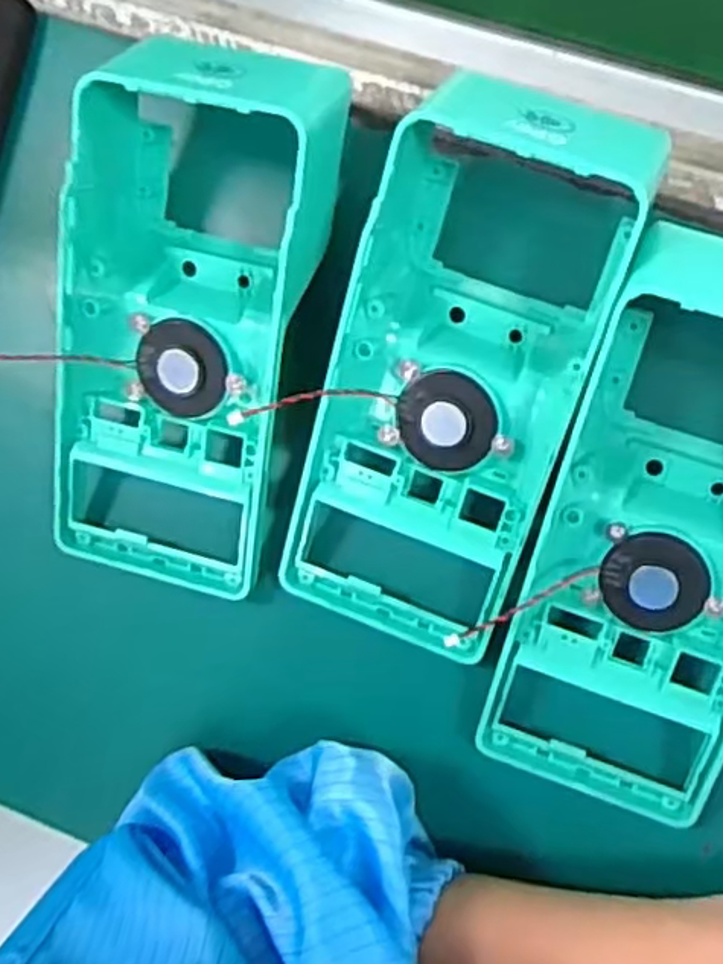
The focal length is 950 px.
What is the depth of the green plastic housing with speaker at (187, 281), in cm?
33.3
